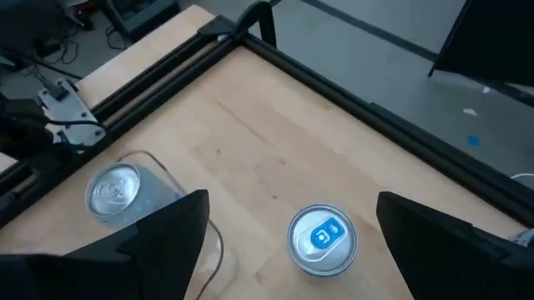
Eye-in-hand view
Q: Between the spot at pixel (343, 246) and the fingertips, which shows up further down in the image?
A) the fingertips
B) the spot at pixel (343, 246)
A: B
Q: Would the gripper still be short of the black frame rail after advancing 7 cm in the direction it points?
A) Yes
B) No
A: A
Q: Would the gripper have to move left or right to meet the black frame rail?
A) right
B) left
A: A
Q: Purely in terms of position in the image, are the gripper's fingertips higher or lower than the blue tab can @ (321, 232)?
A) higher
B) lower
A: A
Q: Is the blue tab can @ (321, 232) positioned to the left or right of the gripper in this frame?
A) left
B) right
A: B
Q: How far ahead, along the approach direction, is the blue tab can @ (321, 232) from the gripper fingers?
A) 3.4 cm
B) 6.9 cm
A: B
